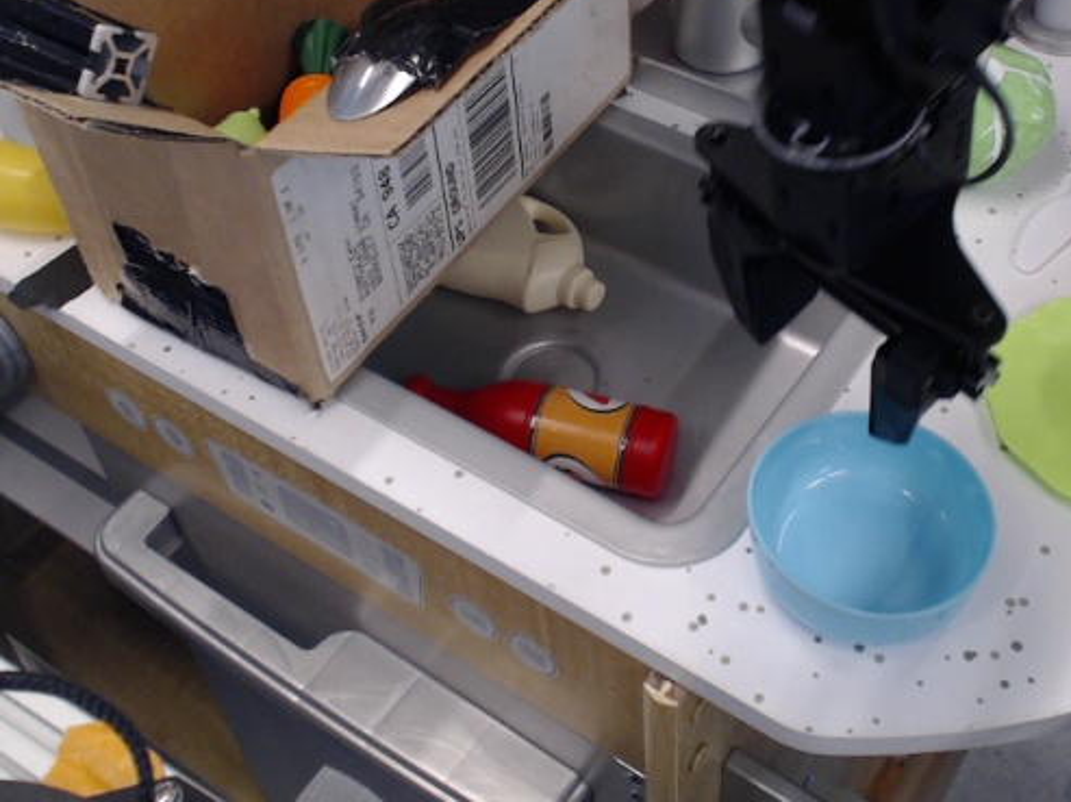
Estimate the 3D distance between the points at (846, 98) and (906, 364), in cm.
8.0
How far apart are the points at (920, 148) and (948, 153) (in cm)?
1.6
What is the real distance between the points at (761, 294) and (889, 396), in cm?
5.6
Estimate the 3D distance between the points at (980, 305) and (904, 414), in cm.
4.2
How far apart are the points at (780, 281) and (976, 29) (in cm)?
12.3
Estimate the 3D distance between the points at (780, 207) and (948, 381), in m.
0.062
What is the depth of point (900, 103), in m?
0.294
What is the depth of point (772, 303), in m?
0.392
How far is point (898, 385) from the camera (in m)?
0.338
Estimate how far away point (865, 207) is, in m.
0.310
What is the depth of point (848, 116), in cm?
28.4
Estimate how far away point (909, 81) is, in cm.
27.3
